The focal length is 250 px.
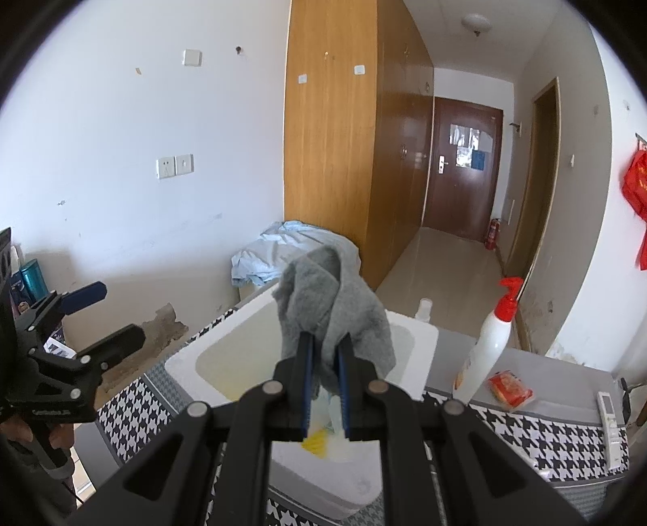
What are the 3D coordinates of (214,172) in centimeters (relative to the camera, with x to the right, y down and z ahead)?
(-52.7, -49.8, 104.5)

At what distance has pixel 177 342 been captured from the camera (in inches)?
43.15

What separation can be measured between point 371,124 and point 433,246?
84.01 inches

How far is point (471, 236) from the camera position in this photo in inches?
125.98

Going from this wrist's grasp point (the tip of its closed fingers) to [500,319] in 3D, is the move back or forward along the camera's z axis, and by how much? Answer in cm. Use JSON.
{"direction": "forward", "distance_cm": 11.2}

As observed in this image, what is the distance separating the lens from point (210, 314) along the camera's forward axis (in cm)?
128.1

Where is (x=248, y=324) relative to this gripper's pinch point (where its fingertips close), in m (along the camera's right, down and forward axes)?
(-0.071, 0.009, 0.093)

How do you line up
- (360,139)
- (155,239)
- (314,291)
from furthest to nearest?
(360,139), (155,239), (314,291)

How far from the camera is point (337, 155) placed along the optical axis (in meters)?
1.266

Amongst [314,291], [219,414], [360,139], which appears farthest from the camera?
[360,139]

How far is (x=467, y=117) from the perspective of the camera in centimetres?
248.6

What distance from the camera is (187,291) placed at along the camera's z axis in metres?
1.107

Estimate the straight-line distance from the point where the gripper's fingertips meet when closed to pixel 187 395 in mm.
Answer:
113

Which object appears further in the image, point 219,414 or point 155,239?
point 155,239

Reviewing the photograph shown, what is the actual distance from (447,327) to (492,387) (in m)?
1.416

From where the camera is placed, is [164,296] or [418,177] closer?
[164,296]

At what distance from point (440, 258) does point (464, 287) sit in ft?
1.973

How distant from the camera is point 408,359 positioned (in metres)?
0.182

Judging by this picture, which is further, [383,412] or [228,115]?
[228,115]

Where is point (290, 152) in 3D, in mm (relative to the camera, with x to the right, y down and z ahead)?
(-203, -760, 1391)

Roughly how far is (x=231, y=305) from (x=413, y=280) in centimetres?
154.2

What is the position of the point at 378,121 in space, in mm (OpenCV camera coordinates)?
(289, -818, 1110)

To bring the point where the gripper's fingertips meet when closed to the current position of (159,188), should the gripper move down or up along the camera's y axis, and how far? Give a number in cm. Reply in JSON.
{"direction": "up", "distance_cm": 39.8}

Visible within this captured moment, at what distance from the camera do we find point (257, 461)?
44mm

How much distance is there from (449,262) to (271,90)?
7.748 ft

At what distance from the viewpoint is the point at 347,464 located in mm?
108

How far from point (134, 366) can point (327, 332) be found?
1.253 m
